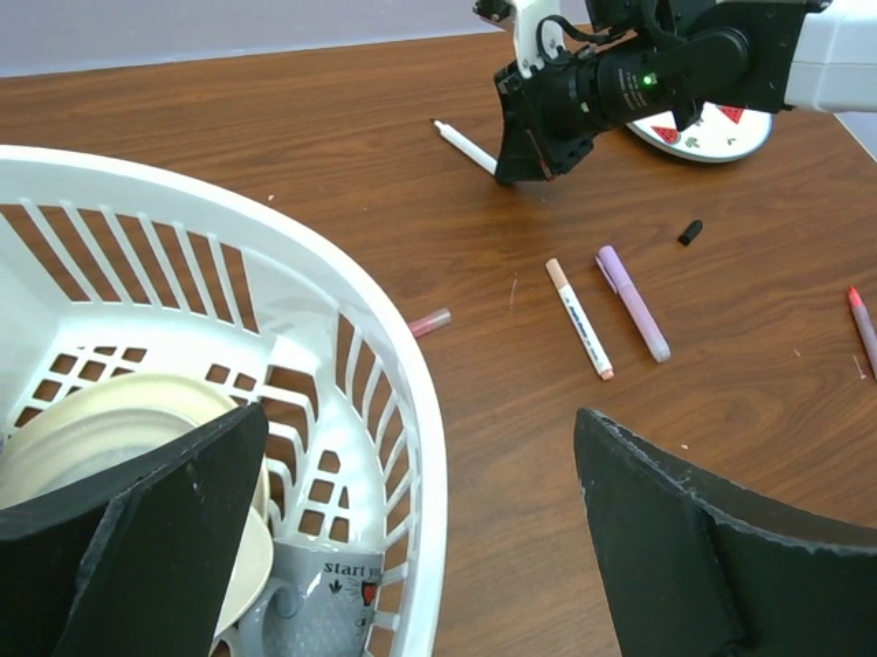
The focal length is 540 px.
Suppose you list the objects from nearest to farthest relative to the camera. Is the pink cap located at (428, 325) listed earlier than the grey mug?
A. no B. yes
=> A
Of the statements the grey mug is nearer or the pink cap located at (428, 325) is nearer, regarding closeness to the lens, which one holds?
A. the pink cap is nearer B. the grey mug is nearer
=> B
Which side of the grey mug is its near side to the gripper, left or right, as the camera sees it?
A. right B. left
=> A
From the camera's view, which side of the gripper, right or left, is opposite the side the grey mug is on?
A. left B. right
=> B
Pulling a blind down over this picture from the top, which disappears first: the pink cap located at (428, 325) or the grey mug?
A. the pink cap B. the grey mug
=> A
